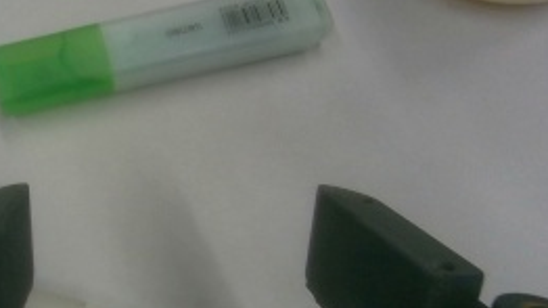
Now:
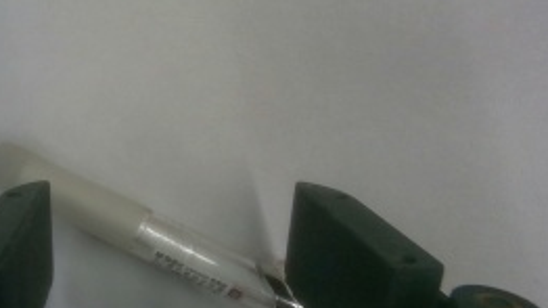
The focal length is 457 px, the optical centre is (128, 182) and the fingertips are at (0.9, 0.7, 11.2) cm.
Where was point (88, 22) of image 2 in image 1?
[22, 168]
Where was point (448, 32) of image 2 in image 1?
[297, 120]
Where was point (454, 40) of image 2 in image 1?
[303, 125]
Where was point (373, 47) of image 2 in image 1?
[241, 142]
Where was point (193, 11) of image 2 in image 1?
[99, 144]
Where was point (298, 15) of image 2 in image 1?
[178, 131]
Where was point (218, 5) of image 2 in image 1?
[117, 136]
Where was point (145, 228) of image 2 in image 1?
out of view
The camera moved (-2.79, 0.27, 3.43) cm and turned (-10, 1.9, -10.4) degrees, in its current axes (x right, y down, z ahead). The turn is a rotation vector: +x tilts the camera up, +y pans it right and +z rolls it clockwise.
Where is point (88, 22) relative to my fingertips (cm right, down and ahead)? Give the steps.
Match in image 1: (22, 168)
Lens distortion: small
Without the rotation = (22, 168) rotated by (10, -1.9, 10.4) degrees = (15, 66)
Parallax in x = 15 - 88 = -73 px
Pixels from centre = 15 - 128 = -113 px
Depth = (focal length × move right - pixels from centre × move ahead) / parallax = (457 × (-2.79) - (-113) × 3.43) / (-73) = (-1275.03 - (-387.59)) / (-73) = -887.44 / (-73) = 12.2 cm
Right of the camera = (x - centre x) × depth / focal length = (88 - 128) × 12.2 / 457 = -1.1 cm
Down from the camera = (y - centre y) × depth / focal length = (22 - 182) × 12.2 / 457 = -4.3 cm
From the fingertips = (right, down, depth) - fingertips = (-1.1, -4.3, 12.2) - (0.9, 0.7, 11.2) = (-2.0, -5.0, 1.0) cm
Is that point where the fingertips would close? no
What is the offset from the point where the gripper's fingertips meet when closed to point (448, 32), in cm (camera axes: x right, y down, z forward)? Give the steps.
Match in image 1: (297, 120)
Lens distortion: small
Without the rotation = (297, 120) rotated by (10, -1.9, 10.4) degrees = (301, 69)
Parallax in x = 301 - 448 = -147 px
Pixels from centre = 301 - 128 = 173 px
Depth = (focal length × move right - pixels from centre × move ahead) / parallax = (457 × (-2.79) - 173 × 3.43) / (-147) = (-1275.03 - 593.39) / (-147) = -1868.42 / (-147) = 12.7 cm
Right of the camera = (x - centre x) × depth / focal length = (448 - 128) × 12.7 / 457 = 8.9 cm
Down from the camera = (y - centre y) × depth / focal length = (32 - 182) × 12.7 / 457 = -4.2 cm
From the fingertips = (right, down, depth) - fingertips = (8.9, -4.2, 12.7) - (0.9, 0.7, 11.2) = (8.0, -4.9, 1.5) cm
Is that point where the fingertips would close? no
